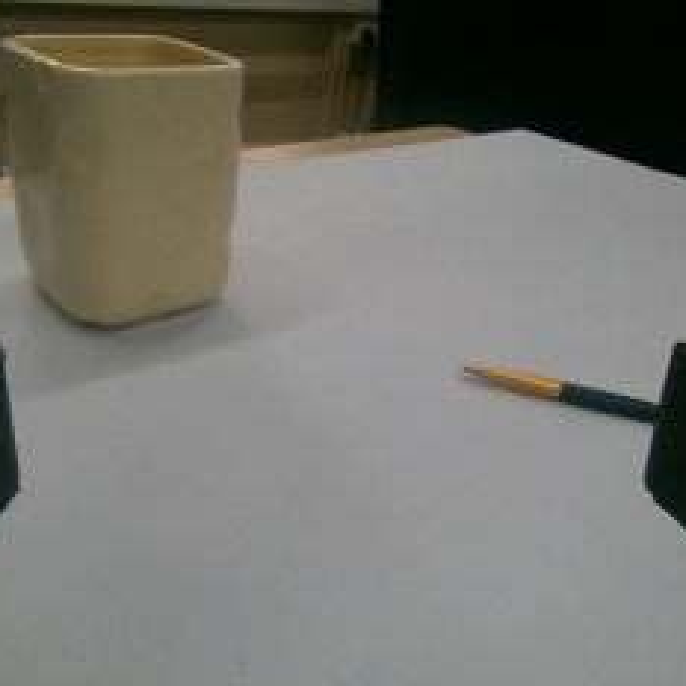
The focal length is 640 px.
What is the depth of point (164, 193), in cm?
26.4
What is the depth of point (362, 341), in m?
0.306
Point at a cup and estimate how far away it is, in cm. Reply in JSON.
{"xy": [122, 102], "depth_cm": 23.5}
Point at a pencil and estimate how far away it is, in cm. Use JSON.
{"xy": [595, 400], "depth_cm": 27.0}
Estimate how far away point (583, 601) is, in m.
0.190
